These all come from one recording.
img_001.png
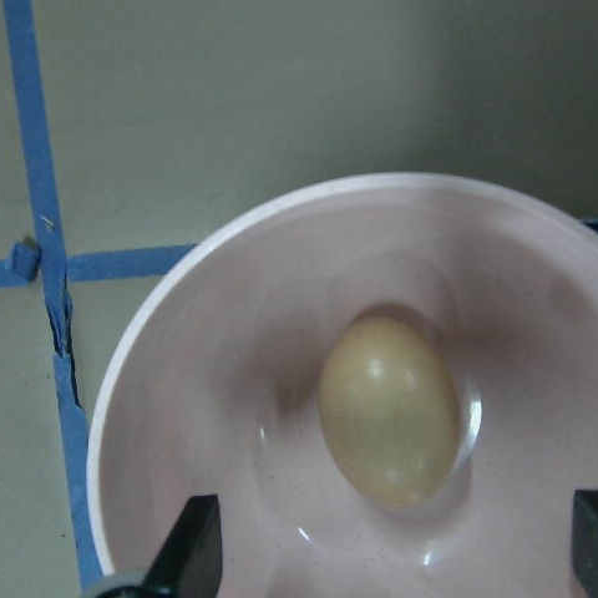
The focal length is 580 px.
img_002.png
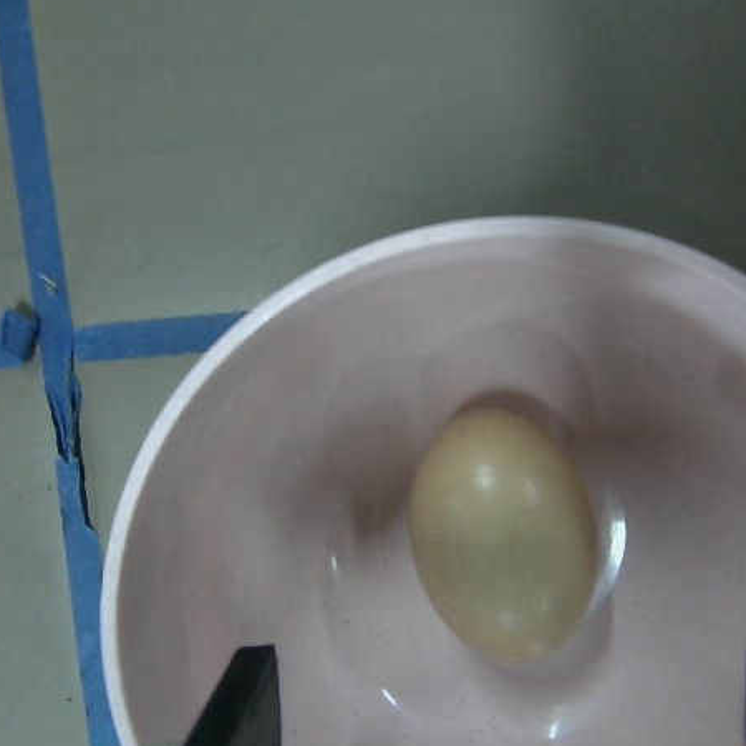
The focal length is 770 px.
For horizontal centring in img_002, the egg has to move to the left.
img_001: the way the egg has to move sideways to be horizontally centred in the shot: left.
